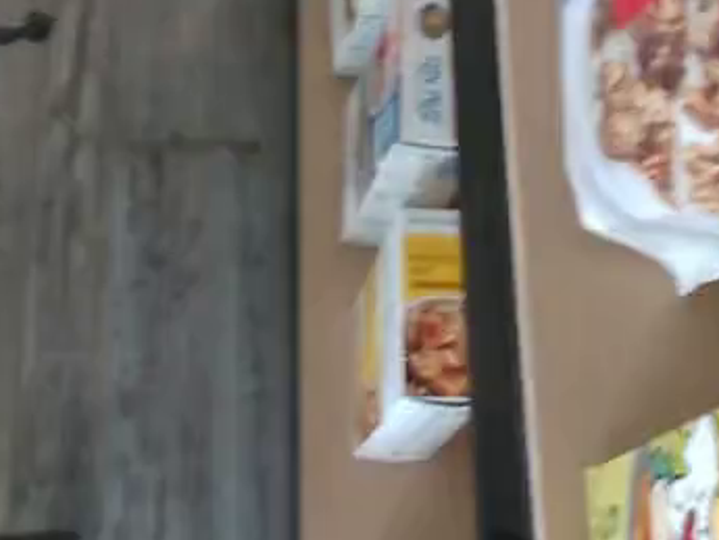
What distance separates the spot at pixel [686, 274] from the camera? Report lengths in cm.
I'd say 35.5 centimeters.
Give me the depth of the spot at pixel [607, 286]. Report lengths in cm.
Looks like 35.7 centimeters.
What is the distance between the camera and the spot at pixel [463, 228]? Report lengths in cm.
Depth: 42.1 centimeters.
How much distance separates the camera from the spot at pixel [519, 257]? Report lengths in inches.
I'd estimate 14.1 inches.
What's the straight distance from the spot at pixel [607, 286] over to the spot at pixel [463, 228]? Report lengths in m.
About 0.075 meters apart.
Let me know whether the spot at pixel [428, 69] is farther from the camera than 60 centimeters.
yes
